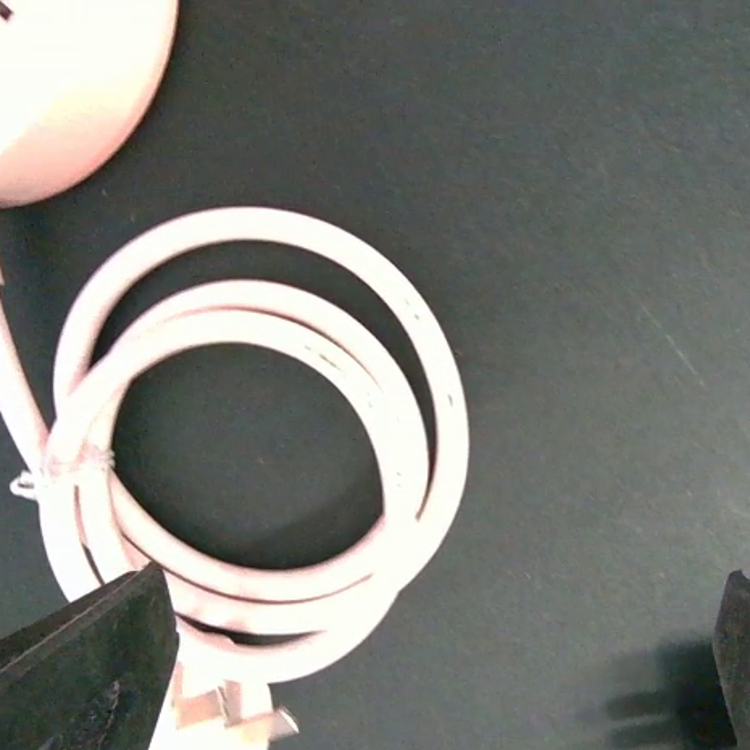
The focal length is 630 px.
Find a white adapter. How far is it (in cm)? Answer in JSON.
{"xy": [37, 84], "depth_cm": 12.1}
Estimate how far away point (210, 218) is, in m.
0.141
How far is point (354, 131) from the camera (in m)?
0.140
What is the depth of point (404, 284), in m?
0.141
